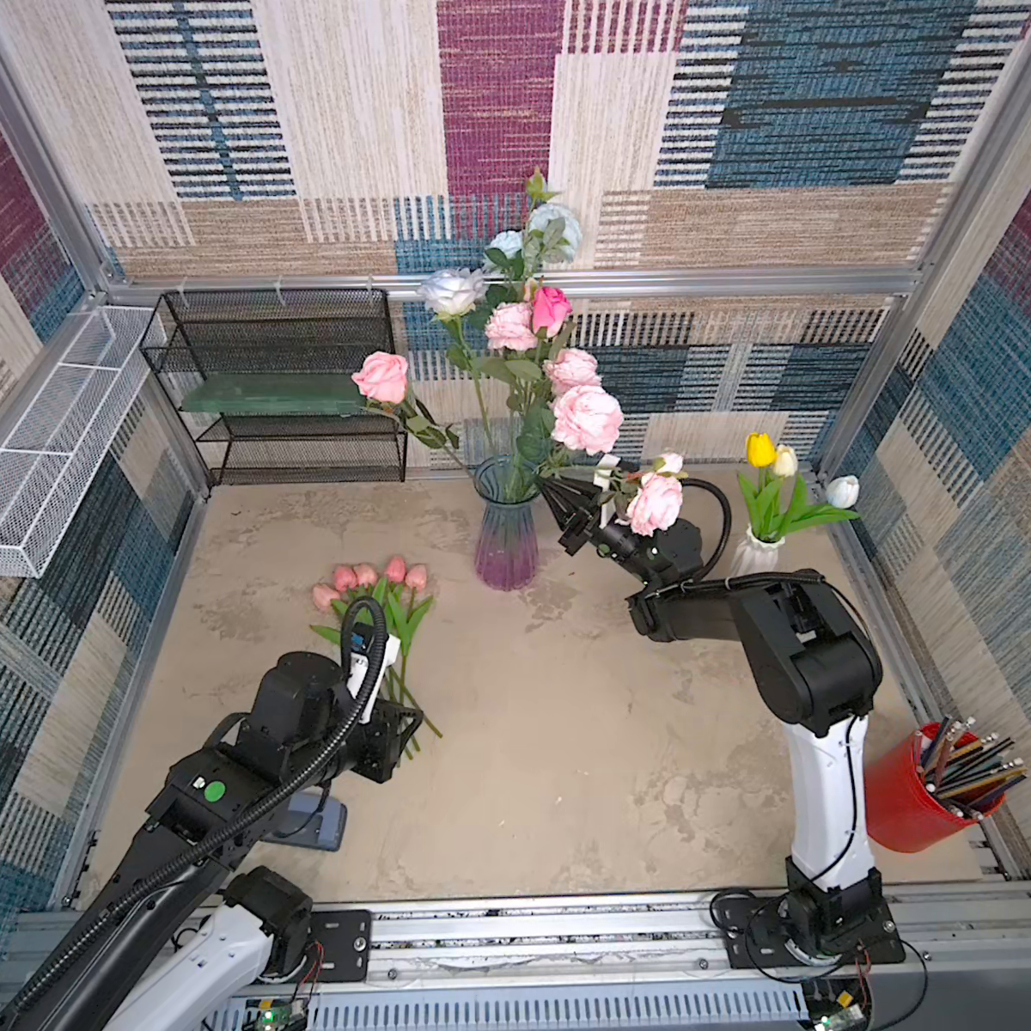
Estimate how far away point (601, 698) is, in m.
0.95
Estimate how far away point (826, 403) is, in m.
1.17
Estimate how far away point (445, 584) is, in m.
1.07
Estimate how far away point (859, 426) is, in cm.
116.6
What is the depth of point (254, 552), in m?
1.13
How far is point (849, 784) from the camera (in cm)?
61.4
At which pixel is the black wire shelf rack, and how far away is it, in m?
(265, 380), 1.084 m
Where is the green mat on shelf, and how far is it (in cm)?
(216, 393), 100.3 cm
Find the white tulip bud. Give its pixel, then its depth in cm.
(844, 491), 78.4 cm
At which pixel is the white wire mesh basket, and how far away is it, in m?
(88, 380), 0.882 m
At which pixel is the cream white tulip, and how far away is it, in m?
(785, 462), 0.832 m
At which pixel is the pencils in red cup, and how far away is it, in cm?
(965, 771), 75.5 cm
